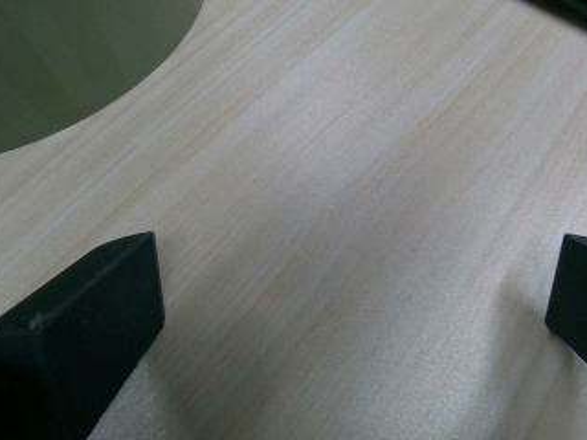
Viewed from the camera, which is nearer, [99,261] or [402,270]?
[99,261]

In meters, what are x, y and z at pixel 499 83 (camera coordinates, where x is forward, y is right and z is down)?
(0.128, 0.069, -0.046)

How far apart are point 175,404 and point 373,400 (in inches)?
1.73

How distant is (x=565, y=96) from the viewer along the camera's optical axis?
0.124m

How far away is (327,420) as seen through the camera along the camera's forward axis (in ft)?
0.283

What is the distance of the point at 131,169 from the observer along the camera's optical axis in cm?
11.9

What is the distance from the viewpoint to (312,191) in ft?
0.369

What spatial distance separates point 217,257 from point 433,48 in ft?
0.340

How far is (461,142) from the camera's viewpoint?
4.65 inches

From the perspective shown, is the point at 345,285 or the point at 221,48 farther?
the point at 221,48

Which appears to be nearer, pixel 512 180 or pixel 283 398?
pixel 283 398

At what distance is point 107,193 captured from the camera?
11.6cm

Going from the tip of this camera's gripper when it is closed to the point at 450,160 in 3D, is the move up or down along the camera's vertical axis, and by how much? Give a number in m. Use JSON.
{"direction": "up", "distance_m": 0.024}

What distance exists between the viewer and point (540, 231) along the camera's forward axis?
0.338 feet

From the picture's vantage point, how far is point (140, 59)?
129 millimetres

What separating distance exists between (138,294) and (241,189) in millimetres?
46

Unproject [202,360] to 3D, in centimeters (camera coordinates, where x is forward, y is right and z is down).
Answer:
(9.4, -2.1, 3.3)

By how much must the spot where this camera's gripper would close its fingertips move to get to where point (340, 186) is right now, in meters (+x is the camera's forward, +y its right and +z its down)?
(0.001, -0.004, -0.016)

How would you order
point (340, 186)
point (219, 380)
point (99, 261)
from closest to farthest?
point (99, 261)
point (219, 380)
point (340, 186)

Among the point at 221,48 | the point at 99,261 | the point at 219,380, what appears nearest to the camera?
the point at 99,261

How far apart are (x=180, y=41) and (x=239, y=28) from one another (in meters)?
0.021

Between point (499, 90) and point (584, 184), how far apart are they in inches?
1.58

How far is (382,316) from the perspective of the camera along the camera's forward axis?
0.314 feet

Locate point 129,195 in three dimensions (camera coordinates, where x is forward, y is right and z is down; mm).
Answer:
(115, -46, -7)

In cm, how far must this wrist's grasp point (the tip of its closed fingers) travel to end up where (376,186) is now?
1.7

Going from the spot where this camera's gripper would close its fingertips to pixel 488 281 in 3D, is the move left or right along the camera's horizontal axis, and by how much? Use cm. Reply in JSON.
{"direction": "right", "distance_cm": 3.2}

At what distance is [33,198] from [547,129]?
0.154 metres
